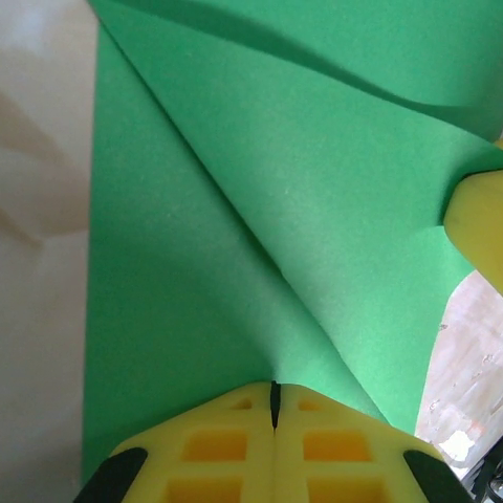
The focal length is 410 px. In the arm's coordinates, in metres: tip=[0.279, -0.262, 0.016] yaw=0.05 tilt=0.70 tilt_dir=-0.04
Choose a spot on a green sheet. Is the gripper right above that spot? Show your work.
Green sheet: pixel (282, 154)
Spot straight below the gripper: (270, 401)
Error right in the image ≈ 0.001 m
Error up in the image ≈ 0.057 m
Image right, in the arm's axes = (cos(yaw), sin(yaw)) = (cos(0.05), sin(0.05)) = (0.999, 0.050)
Image up, in the arm's axes = (-sin(yaw), cos(yaw)) = (-0.050, 0.999)
Move = error right × image right + error up × image up = 0.001 × (0.999, 0.050) + 0.057 × (-0.050, 0.999) = (-0.002, 0.057) m
Goal = tip + move = (0.279, -0.262) + (-0.002, 0.057) = (0.277, -0.205) m
Length of the move = √((-0.002)² + 0.057²) = 0.057 m
Lined up (within 0.02 m)? 0.057 ≥ 0.02, so no
